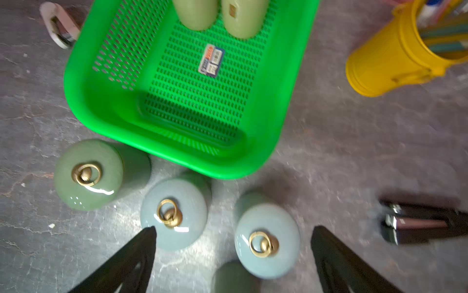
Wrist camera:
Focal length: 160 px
> Tell me the distance from the camera to the pale green tea canister at (101, 170). Answer in inches.
The camera is 7.7 inches from the pale green tea canister at (101, 170).
> In the photo, does the pale green tea canister at (101, 170) appear to the left of the hand? (Y/N)
Y
> What lateral correction lines the TCP up with the basket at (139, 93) (inches)?
6.5 inches to the left.
> How far forward along the tool axis does the basket sit relative to the gripper's fingertips (inches)?
Around 9.2 inches to go.
> Is it an upward or downward move in the gripper's image to point at the basket?
The answer is up.
